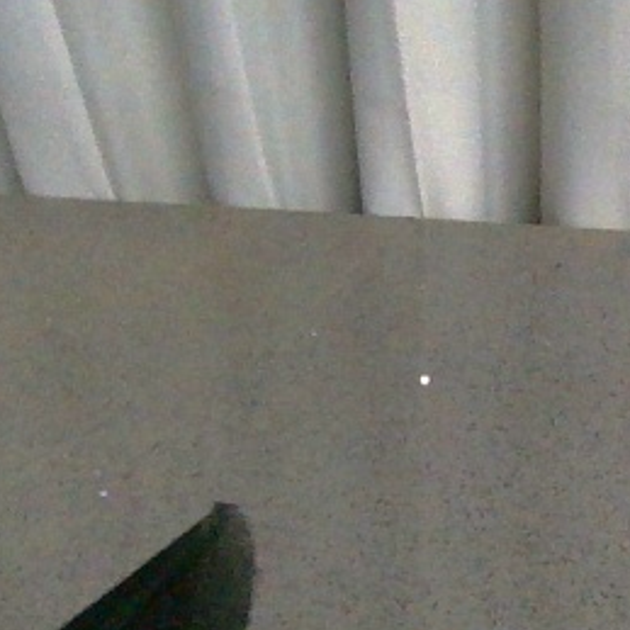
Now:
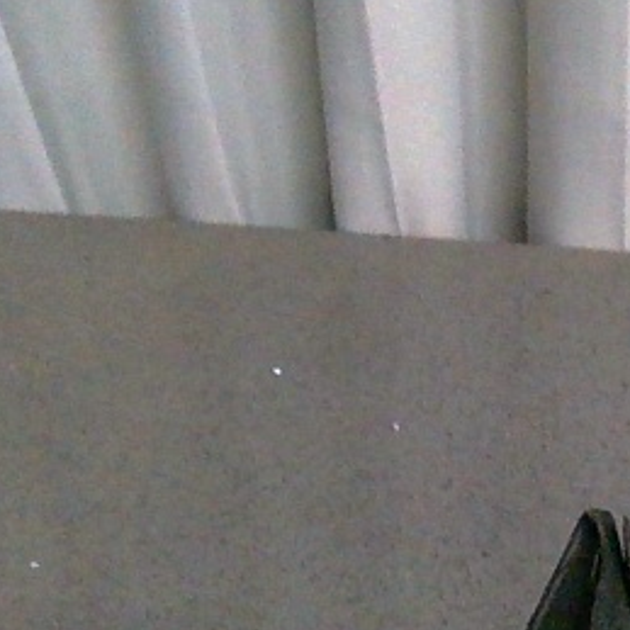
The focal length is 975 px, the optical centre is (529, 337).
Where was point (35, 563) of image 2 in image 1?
[102, 492]
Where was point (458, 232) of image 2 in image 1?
[477, 215]
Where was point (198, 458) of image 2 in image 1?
[244, 407]
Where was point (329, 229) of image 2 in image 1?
[358, 213]
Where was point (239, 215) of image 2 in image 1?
[273, 200]
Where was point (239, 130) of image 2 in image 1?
[275, 120]
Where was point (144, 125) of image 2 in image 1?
[187, 117]
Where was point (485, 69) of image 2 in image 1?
[502, 61]
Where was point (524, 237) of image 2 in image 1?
[538, 219]
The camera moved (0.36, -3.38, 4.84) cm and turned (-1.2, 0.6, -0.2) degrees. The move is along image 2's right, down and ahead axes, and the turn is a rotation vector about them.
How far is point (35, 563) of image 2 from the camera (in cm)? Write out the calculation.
In image 1: (102, 492)
Lens distortion: small
Without the rotation = (102, 492) rotated by (1.2, -0.6, 0.2) degrees = (91, 470)
Parallax in y = 470 − 563 = -93 px
Pixels from centre = 470 − 337 = 133 px
Depth = (focal length × move down − pixels from centre × move ahead) / parallax = (975 × (-3.38) − 133 × 4.84) / (-93) = (-3295.5 − 643.72) / (-93) = -3939.22 / (-93) = 42.4 cm
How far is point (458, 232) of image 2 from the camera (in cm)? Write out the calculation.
In image 1: (477, 215)
Lens distortion: small
Without the rotation = (477, 215) rotated by (1.2, -0.6, 0.2) degrees = (467, 194)
Parallax in y = 194 − 232 = -38 px
Pixels from centre = 194 − 337 = -143 px
Depth = (focal length × move down − pixels from centre × move ahead) / parallax = (975 × (-3.38) − (-143) × 4.84) / (-38) = (-3295.5 − (-692.12)) / (-38) = -2603.38 / (-38) = 68.5 cm
